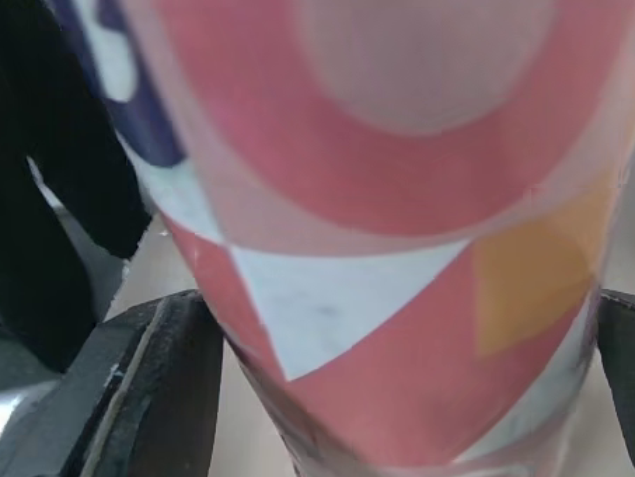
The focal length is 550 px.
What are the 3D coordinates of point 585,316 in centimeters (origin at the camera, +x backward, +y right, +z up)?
(-7.2, 3.7, -1.1)

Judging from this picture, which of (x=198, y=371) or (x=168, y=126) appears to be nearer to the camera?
(x=168, y=126)

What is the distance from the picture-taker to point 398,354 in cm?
6.2

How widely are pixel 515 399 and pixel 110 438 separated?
0.166ft

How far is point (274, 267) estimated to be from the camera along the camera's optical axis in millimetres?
59

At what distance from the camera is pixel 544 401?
3.01 inches

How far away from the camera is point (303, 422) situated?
2.94 inches

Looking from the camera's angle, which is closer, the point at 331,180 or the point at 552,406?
the point at 331,180

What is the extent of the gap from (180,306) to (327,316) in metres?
0.029

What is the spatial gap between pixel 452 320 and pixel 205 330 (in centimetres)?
3.9

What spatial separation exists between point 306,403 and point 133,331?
0.025 m

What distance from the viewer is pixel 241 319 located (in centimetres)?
6.7

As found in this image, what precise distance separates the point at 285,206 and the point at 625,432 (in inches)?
2.49

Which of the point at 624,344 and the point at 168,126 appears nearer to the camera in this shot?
the point at 168,126

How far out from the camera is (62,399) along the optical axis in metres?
0.064

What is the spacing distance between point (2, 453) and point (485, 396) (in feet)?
0.182

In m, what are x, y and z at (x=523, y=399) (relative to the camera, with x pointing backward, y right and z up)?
(-0.073, 0.029, -0.022)

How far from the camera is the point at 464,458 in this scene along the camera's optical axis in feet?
0.245

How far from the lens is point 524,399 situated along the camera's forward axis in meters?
0.073

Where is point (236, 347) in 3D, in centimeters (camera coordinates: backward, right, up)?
(-7.6, -1.1, -1.5)

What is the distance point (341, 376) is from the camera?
0.065m
